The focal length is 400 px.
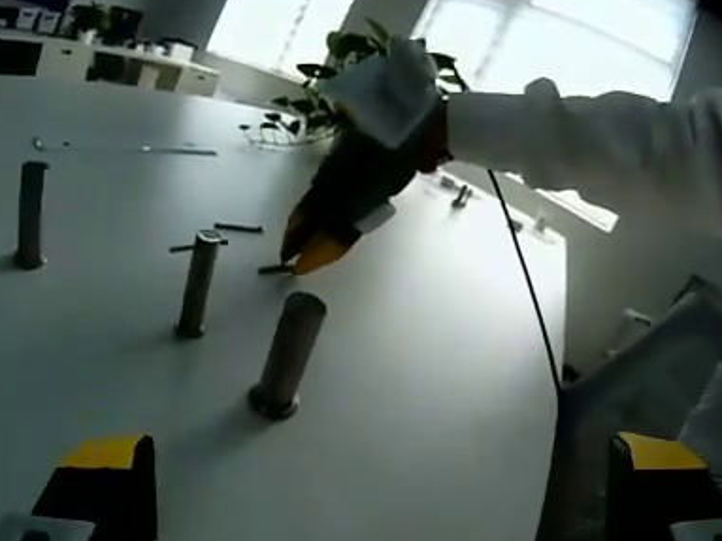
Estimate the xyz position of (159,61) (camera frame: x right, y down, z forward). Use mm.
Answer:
(-1728, -1768, 2738)

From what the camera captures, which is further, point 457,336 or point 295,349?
point 457,336

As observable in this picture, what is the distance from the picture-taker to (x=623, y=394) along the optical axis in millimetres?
280

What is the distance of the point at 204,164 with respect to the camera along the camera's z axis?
511 millimetres

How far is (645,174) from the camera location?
25.1 centimetres

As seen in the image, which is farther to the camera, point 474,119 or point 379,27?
point 379,27

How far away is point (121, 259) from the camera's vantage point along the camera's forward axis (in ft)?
0.814

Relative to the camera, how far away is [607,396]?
0.291 metres

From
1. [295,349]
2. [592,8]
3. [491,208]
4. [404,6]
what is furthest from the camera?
[404,6]

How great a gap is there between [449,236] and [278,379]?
1.868 feet

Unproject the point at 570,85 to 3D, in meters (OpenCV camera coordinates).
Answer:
(1.306, -1.163, 2.062)

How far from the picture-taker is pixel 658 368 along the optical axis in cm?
26.4

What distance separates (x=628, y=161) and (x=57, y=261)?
42.2cm

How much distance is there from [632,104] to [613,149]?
46 mm

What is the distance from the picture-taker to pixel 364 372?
0.842 feet

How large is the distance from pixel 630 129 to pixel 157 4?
5.946 metres

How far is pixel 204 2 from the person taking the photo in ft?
11.612

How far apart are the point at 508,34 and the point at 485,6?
285mm

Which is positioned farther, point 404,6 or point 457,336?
point 404,6

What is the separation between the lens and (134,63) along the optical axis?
307.3 cm

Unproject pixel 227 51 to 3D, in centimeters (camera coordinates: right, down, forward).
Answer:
(-140.3, -225.8, 352.5)

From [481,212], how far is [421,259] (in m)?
0.769

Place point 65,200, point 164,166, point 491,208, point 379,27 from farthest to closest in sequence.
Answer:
1. point 491,208
2. point 379,27
3. point 164,166
4. point 65,200
